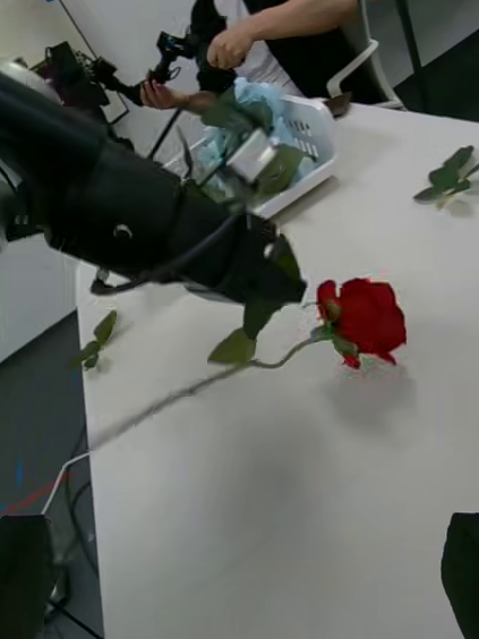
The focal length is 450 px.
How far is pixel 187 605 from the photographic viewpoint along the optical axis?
382 mm

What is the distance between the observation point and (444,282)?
0.48 m

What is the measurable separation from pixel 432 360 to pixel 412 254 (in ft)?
0.54

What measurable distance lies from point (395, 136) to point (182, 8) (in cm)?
191.0

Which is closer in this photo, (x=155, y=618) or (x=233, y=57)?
(x=155, y=618)

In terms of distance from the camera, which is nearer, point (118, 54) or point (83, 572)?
point (83, 572)

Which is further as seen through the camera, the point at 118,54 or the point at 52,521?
the point at 118,54

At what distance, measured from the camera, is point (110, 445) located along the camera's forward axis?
1.875 ft

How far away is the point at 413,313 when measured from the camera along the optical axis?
47.7cm

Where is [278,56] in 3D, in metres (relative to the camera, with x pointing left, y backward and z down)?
(-0.106, -1.193, -0.723)

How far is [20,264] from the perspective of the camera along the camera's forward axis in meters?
2.45

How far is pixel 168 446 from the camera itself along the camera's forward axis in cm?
51.9

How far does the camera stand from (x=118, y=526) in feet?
1.56

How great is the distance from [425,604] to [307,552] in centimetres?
9.3

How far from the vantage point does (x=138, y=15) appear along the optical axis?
2.08 m

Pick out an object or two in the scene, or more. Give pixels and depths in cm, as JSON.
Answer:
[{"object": "rose", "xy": [362, 317], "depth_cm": 38.7}]

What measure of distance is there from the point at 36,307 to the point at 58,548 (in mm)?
1515

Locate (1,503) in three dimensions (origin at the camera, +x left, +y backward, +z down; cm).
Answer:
(98.9, -185.2, 76.6)
